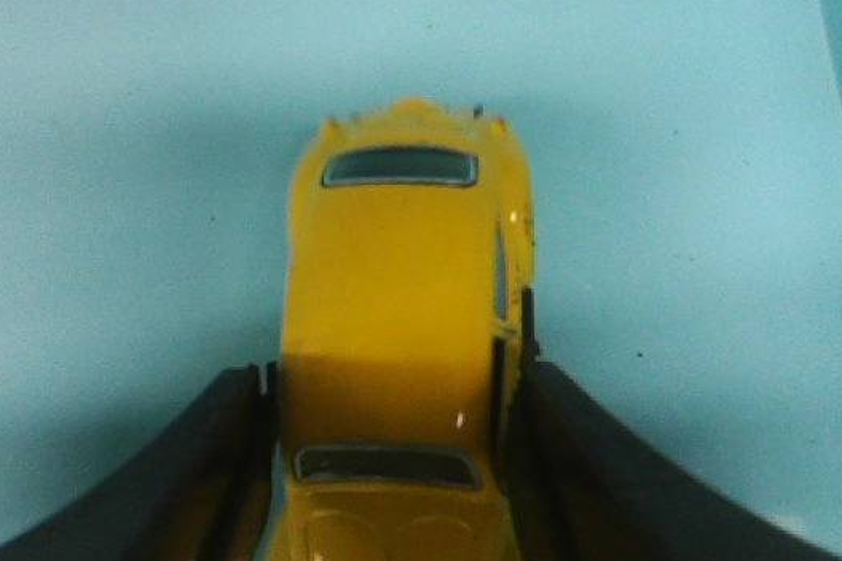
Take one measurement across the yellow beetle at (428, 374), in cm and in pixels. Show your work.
Physical size ≈ 3.5 cm
Edges: (281, 376), (517, 373)
Size in the image = √((517 - 281)² + (376 - 373)²) = 236 px
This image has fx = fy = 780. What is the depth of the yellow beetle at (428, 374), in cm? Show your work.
Depth = focal length · physical size / size in the image = 780 · 3.5 / 236 = 11.6 cm
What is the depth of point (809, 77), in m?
0.188
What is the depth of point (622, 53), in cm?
18.9
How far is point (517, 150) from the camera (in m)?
0.143
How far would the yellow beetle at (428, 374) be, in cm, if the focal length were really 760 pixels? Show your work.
Depth = focal length · physical size / size in the image = 760 · 3.5 / 236 = 11.3 cm
